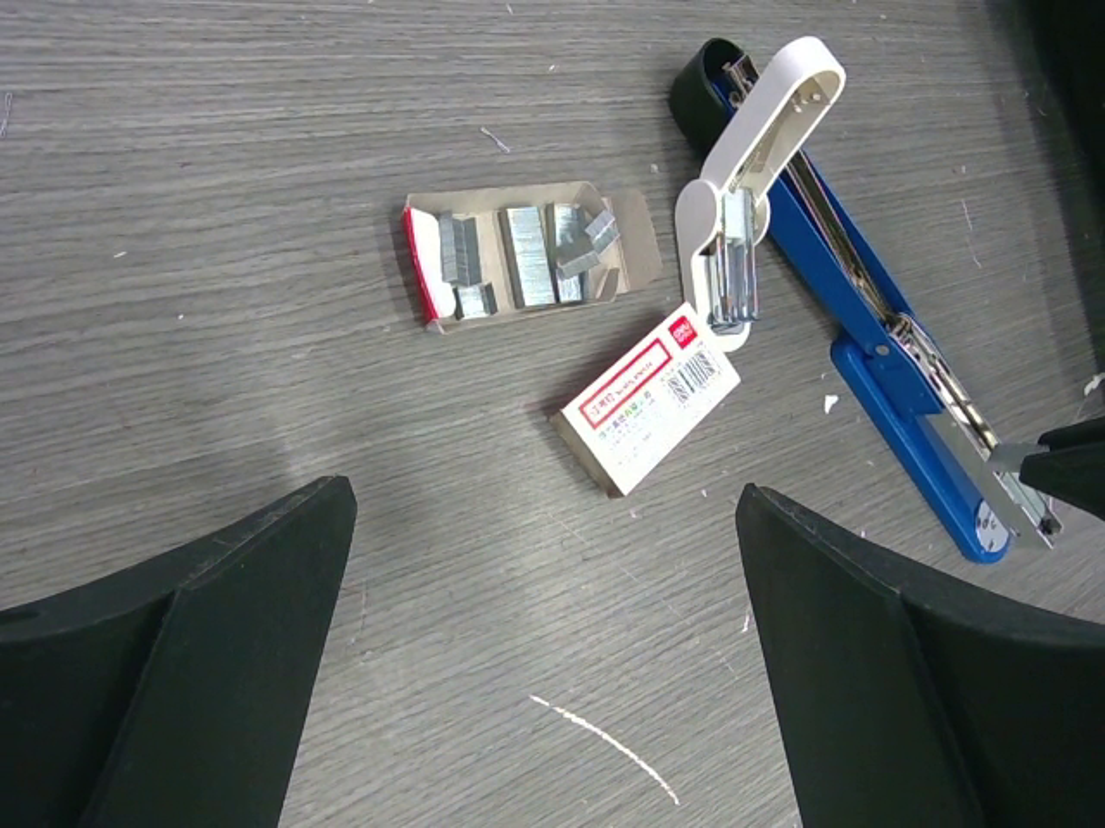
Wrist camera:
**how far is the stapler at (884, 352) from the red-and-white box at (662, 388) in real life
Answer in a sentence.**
The distance of the red-and-white box at (662, 388) from the stapler at (884, 352) is about 4.7in.

